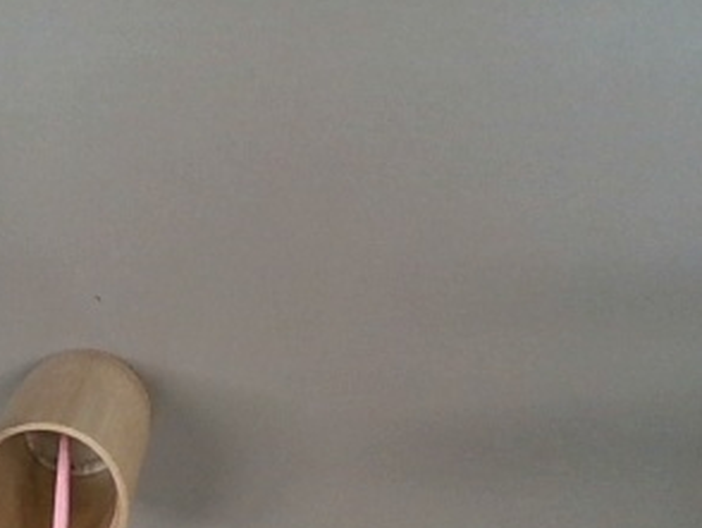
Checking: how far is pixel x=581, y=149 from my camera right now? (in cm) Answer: 52.6
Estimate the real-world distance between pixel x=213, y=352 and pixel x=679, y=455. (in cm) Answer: 27.9
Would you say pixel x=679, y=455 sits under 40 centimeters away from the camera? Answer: No
